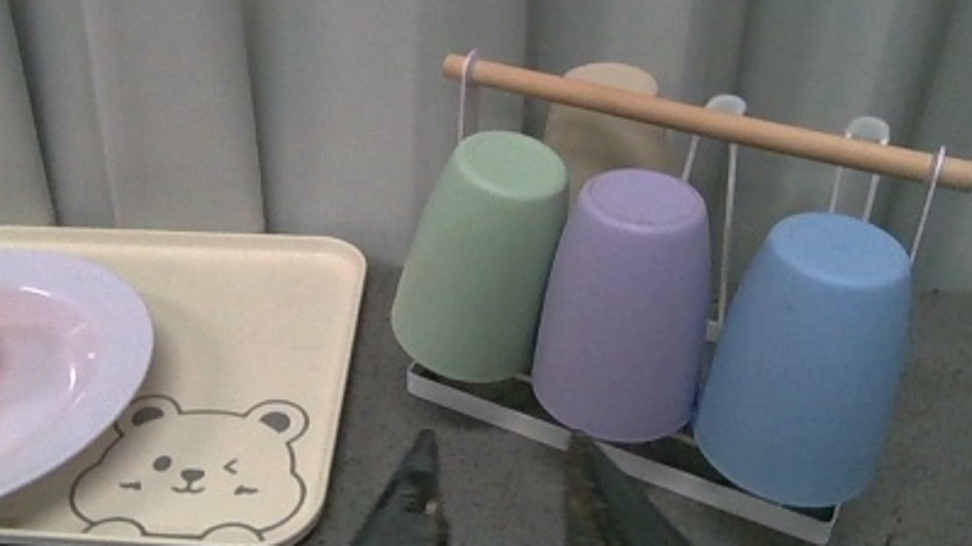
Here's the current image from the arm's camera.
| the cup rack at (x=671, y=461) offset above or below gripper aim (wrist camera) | Down: 26.8 centimetres |
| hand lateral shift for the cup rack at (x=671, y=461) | Right: 12.6 centimetres |
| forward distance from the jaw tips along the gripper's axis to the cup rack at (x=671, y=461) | 28.5 centimetres |
